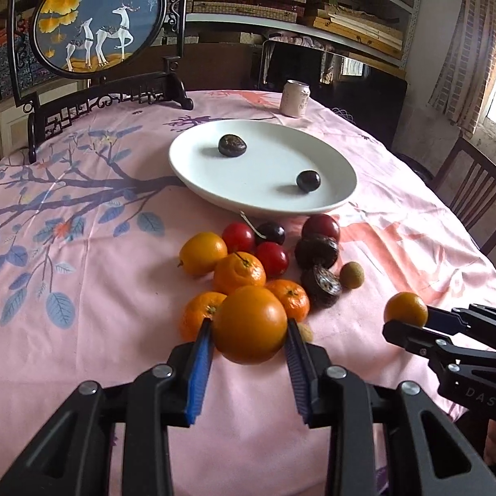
Wider than 2 cm? I mean the orange located at <249, 326>. Yes or no? Answer: Yes
distance camera the white plate
Answer in centimetres. Answer: 31.3 cm
Depth estimate for the orange located at <249, 326>, please. Answer in centimetres. Answer: 10.3 cm
Taking depth into account, what's the distance between the dark wrinkled fruit located at <230, 145> and the black carved stand located at <126, 87>? Answer in centimetres. Answer: 35.5 cm
